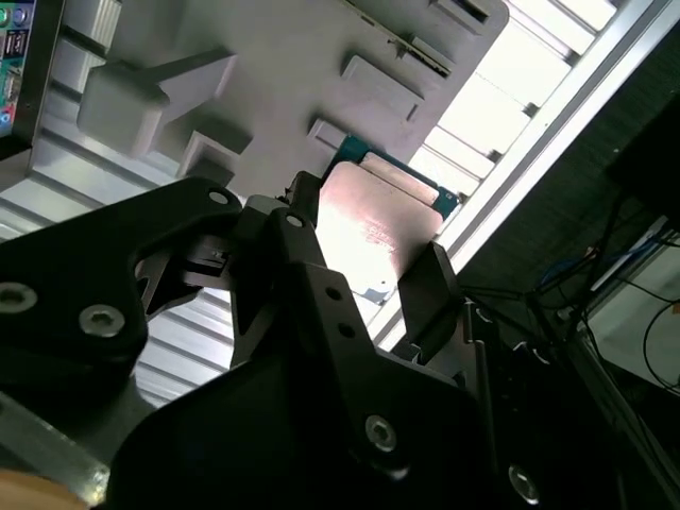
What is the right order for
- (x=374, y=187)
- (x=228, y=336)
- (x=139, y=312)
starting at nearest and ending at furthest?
1. (x=139, y=312)
2. (x=374, y=187)
3. (x=228, y=336)

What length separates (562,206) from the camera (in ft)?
4.05

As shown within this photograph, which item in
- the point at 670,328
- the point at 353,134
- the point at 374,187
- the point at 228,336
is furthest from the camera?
the point at 670,328

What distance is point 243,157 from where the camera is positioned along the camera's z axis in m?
0.32

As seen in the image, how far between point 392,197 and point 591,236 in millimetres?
1365

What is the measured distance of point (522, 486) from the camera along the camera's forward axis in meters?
0.07

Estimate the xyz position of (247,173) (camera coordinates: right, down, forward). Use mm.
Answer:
(-70, -60, 323)

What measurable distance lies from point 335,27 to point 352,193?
18.1cm

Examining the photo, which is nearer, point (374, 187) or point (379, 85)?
point (374, 187)

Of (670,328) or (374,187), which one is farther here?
(670,328)

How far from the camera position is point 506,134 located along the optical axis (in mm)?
308

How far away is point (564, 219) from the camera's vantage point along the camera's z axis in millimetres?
1254

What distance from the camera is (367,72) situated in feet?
0.90

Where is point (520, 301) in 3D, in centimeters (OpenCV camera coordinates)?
(58.8, 16.1, 136.0)

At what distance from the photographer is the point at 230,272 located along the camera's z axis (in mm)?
113

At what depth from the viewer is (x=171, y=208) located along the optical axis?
9.8 centimetres

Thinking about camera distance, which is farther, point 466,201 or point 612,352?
point 612,352

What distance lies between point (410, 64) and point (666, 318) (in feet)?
4.73

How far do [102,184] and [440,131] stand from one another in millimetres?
269

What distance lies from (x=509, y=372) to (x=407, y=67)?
0.780 ft

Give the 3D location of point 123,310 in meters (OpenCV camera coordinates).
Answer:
(-0.036, 0.010, 0.069)

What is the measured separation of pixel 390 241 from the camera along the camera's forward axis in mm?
151

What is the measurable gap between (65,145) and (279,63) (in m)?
0.18
